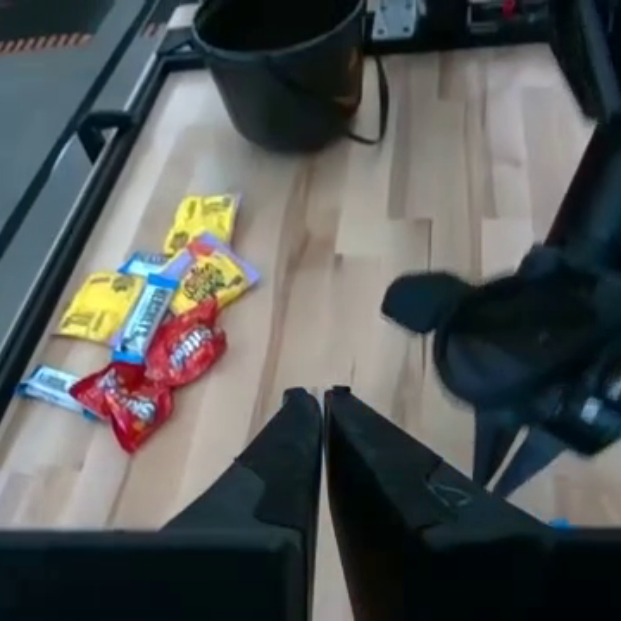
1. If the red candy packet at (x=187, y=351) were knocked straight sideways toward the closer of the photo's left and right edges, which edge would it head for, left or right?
left
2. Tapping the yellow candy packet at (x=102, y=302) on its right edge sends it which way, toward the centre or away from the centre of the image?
away from the centre
